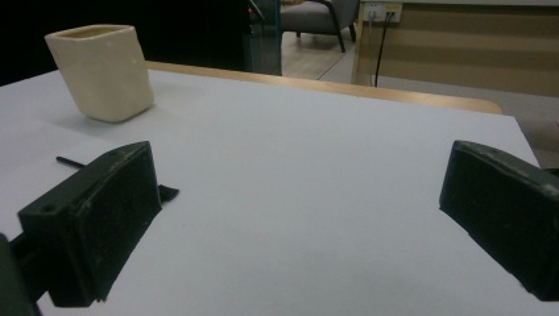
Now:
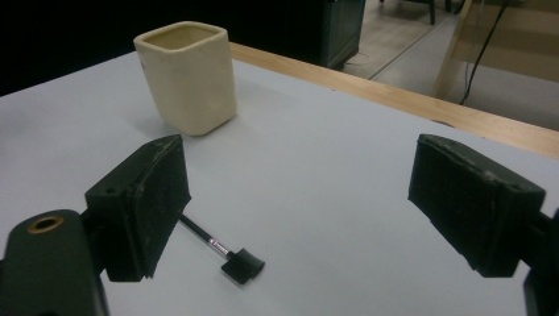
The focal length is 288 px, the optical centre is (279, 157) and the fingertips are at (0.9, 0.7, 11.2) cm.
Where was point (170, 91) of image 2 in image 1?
[85, 78]
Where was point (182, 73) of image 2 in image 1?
[94, 58]
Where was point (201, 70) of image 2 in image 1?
[112, 57]
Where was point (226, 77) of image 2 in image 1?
[138, 65]
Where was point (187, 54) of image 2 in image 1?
[97, 42]
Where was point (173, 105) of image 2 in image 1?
[89, 93]
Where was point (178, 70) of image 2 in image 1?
[90, 56]
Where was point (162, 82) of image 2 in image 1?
[77, 71]
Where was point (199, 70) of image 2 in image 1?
[111, 57]
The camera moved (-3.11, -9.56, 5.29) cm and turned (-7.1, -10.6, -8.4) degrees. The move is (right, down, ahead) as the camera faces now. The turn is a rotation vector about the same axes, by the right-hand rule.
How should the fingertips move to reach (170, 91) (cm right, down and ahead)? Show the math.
Match in image 1: (85, 78)
Lens distortion: small
Corrected for the turn = (85, 78) rotated by (7.1, 10.6, 8.4) degrees = (163, 25)
Disparity in y = 25 - 91 = -66 px
Pixels from centre = 25 - 157 = -132 px
Depth = (focal length × move down - pixels from centre × move ahead) / disparity = (288 × (-9.56) - (-132) × 5.29) / (-66) = (-2753.28 - (-698.28)) / (-66) = -2055 / (-66) = 31.1 cm
Right of the camera = (x - centre x) × depth / focal length = (170 - 279) × 31.1 / 288 = -11.8 cm
Down from the camera = (y - centre y) × depth / focal length = (91 - 157) × 31.1 / 288 = -7.1 cm
Offset = (right, down, depth) - fingertips = (-11.8, -7.1, 31.1) - (0.9, 0.7, 11.2) = (-12.7, -7.8, 19.9) cm
Would the fingertips close on that exact spot? no
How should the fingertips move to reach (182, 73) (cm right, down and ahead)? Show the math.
Match in image 1: (94, 58)
Lens distortion: small
Corrected for the turn = (94, 58) rotated by (7.1, 10.6, 8.4) degrees = (172, 6)
Disparity in y = 6 - 73 = -67 px
Pixels from centre = 6 - 157 = -151 px
Depth = (focal length × move down - pixels from centre × move ahead) / disparity = (288 × (-9.56) - (-151) × 5.29) / (-67) = (-2753.28 - (-798.79)) / (-67) = -1954.49 / (-67) = 29.2 cm
Right of the camera = (x - centre x) × depth / focal length = (182 - 279) × 29.2 / 288 = -9.8 cm
Down from the camera = (y - centre y) × depth / focal length = (73 - 157) × 29.2 / 288 = -8.5 cm
Offset = (right, down, depth) - fingertips = (-9.8, -8.5, 29.2) - (0.9, 0.7, 11.2) = (-10.7, -9.2, 18.0) cm
Would the fingertips close on that exact spot? no
